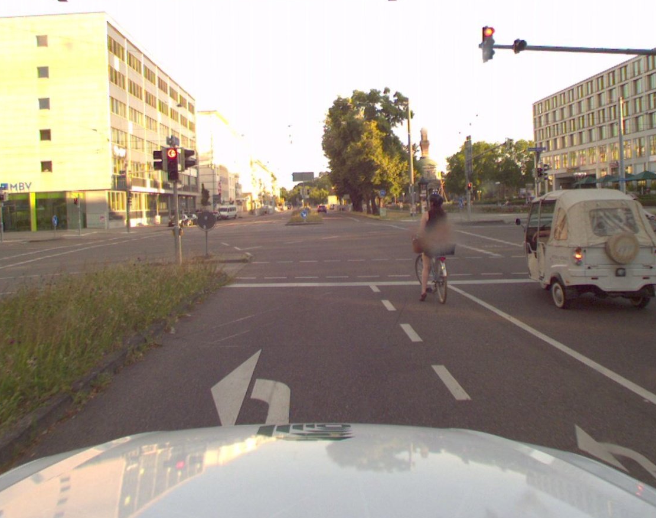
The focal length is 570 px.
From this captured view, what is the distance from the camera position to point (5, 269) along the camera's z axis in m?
18.9

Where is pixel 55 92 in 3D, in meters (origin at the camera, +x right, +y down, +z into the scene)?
(-28.97, -17.32, 57.54)

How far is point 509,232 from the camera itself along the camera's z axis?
26.4 metres

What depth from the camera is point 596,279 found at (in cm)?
826

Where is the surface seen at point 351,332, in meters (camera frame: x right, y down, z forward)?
(0.25, 0.86, 7.07)

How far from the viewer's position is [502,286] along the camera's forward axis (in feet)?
36.3

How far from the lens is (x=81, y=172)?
58482 millimetres

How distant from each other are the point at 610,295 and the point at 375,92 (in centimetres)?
6747

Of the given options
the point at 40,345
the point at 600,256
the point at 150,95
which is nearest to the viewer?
the point at 40,345

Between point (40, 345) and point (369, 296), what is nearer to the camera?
point (40, 345)

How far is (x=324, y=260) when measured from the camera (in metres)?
17.0

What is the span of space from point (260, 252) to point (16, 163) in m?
49.6

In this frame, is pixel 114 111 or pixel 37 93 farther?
pixel 114 111

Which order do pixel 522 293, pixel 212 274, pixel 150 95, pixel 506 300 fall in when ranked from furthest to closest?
pixel 150 95, pixel 212 274, pixel 522 293, pixel 506 300

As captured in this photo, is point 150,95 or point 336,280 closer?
point 336,280

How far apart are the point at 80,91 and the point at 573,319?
60.7 metres

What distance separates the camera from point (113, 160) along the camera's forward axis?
60344 mm

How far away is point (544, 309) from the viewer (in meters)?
8.65

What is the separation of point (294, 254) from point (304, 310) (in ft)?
34.8

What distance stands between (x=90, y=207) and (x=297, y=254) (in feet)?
155

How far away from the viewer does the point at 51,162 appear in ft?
206

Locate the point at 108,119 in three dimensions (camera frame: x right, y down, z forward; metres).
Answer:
(-23.30, -14.54, 58.09)

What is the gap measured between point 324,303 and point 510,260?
27.5 ft
